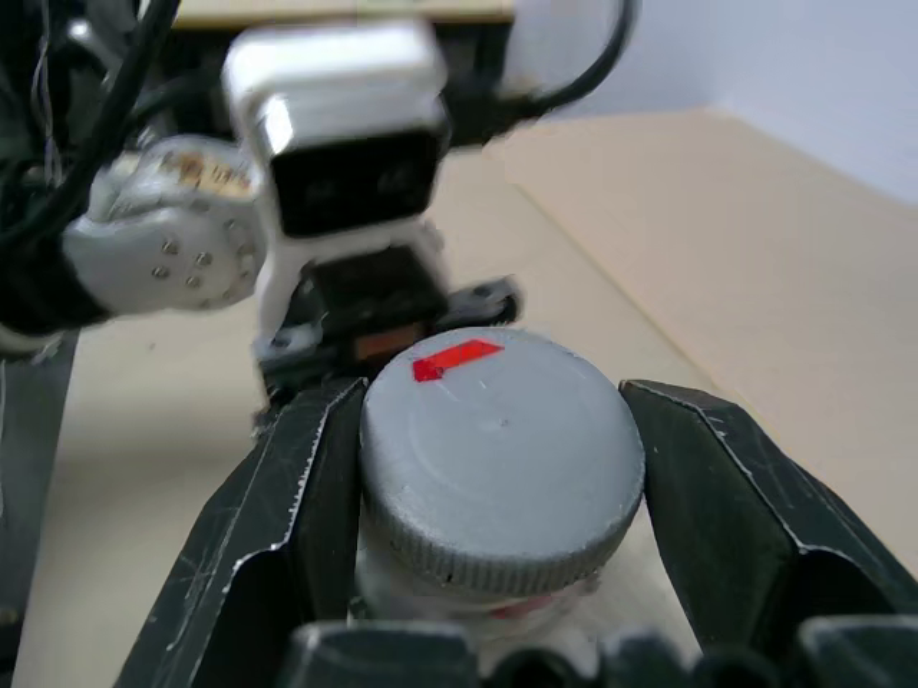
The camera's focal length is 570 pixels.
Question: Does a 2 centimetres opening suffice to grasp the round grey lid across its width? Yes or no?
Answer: No

